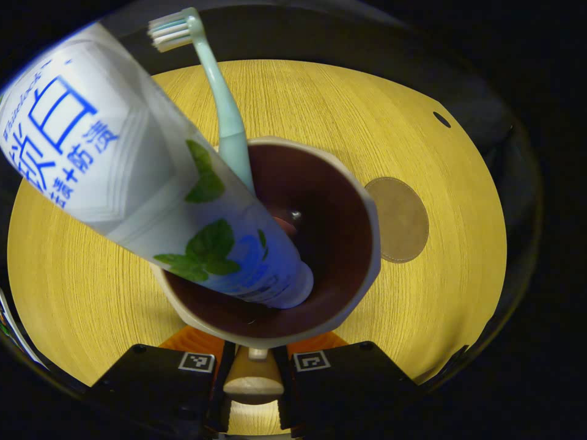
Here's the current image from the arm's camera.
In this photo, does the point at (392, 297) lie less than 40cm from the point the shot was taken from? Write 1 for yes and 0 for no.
1
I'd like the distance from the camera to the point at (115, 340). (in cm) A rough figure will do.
approx. 14cm
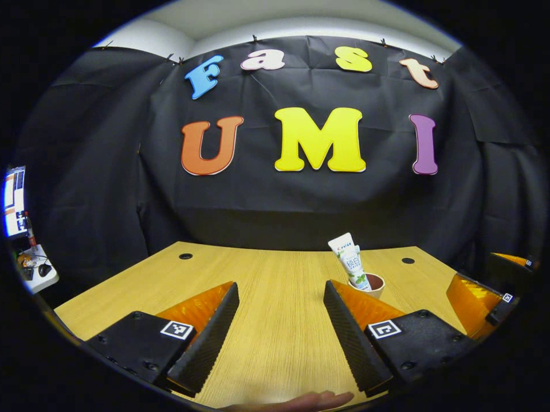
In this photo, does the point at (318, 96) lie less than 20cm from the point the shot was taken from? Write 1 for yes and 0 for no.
0
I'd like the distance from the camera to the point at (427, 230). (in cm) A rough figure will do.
approx. 47cm
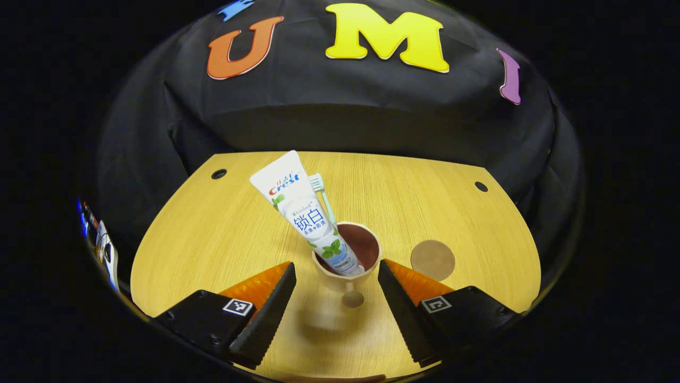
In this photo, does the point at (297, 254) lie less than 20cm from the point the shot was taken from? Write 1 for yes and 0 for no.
0
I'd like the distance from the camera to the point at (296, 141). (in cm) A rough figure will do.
approx. 47cm
